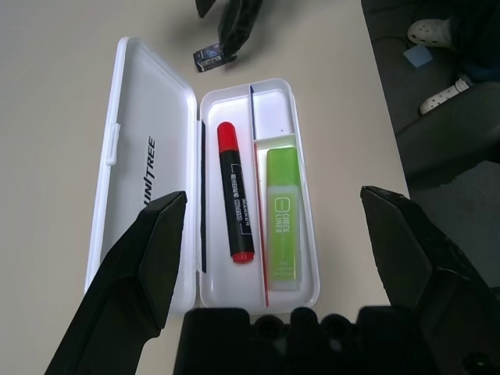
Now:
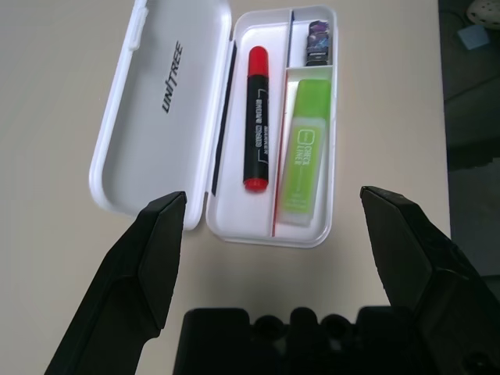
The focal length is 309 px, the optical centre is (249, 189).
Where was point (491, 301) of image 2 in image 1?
on the gripper
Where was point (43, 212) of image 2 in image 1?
[37, 314]
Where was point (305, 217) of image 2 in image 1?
[294, 283]
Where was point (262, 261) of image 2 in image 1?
hidden
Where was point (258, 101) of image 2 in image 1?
[233, 175]
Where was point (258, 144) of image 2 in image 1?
[239, 218]
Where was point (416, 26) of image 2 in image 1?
[363, 86]
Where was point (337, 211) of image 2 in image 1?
[322, 271]
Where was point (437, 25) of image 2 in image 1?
[380, 82]
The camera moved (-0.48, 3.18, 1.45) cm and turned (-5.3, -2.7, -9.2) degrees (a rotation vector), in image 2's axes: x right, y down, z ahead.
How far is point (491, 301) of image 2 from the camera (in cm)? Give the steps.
Same point in image 1: it moves with the camera, so can't triangulate
Estimated depth ≈ 6.7 cm
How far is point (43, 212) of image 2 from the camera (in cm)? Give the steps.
Same point in image 1: (37, 314)
Lens distortion: small
Without the rotation = (37, 314) rotated by (5.3, 2.7, 9.2) degrees = (49, 247)
Shift in y = 247 − 212 = 35 px
Pixels from centre = 247 − 189 = 58 px
Depth = (focal length × move down − pixels from centre × move ahead) ÷ shift = (309 × 3.18 − 58 × 1.45) ÷ 35 = (982.62 − 84.1) ÷ 35 = 898.52 ÷ 35 = 25.7 cm
